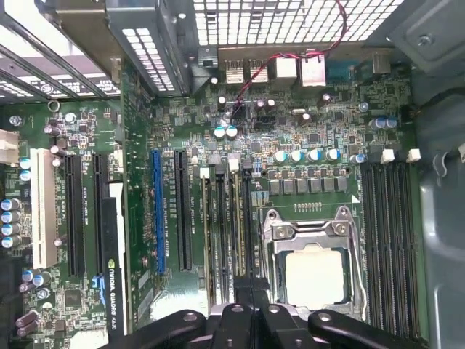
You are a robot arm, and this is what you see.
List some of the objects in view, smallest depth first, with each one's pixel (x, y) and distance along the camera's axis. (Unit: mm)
- red and black wire: [309, 54], 197 mm
- green motherboard: [201, 176], 203 mm

